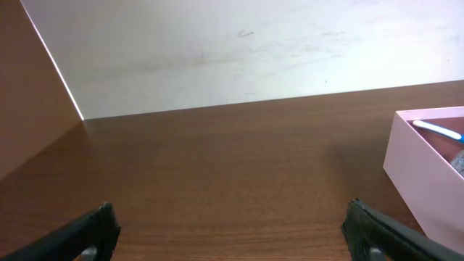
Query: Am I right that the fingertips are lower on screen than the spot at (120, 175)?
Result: Yes.
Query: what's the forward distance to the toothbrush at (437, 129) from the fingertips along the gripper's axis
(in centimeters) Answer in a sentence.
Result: Projected onto the approach axis, the distance from the fingertips to the toothbrush at (437, 129) comes to 18.8 cm.
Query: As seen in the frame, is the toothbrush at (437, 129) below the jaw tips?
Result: No.
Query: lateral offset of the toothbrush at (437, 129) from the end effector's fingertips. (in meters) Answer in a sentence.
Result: Compared with the fingertips, the toothbrush at (437, 129) sits off to the side by 0.251 m right.
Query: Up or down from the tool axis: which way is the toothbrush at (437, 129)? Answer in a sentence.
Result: To aim directly at the toothbrush at (437, 129), the end effector must shift, in its own frame, down.
